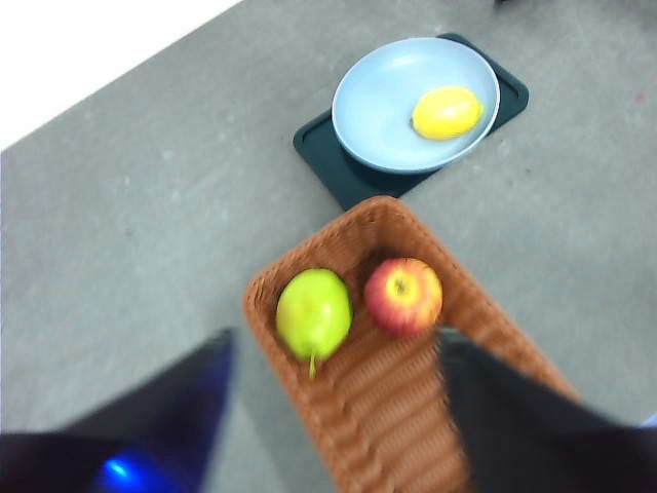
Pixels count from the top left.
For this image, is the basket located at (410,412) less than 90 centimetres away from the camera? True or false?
True.

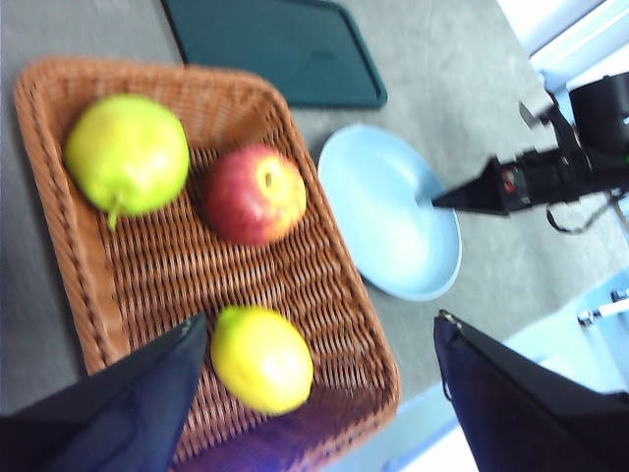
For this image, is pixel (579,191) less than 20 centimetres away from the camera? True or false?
False.

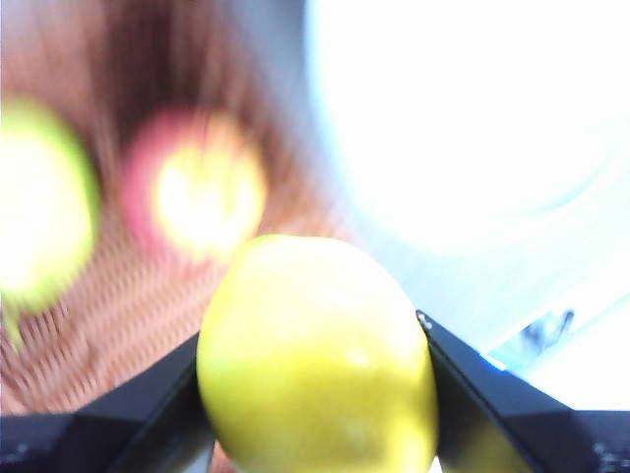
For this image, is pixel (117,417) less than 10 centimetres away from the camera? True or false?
True.

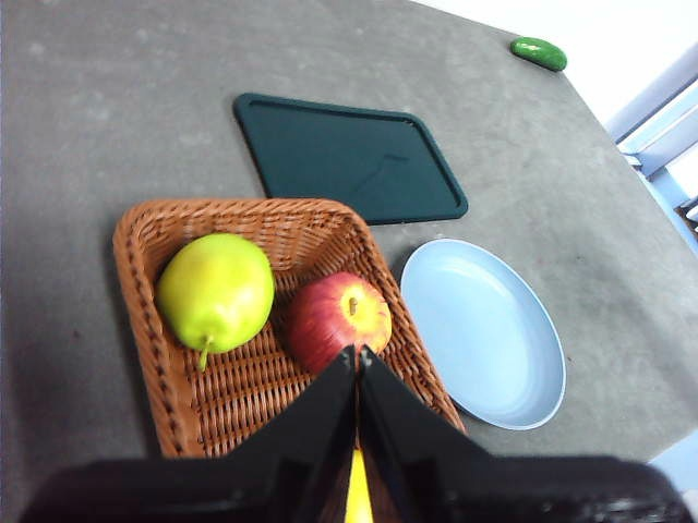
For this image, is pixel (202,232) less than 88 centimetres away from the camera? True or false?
True.

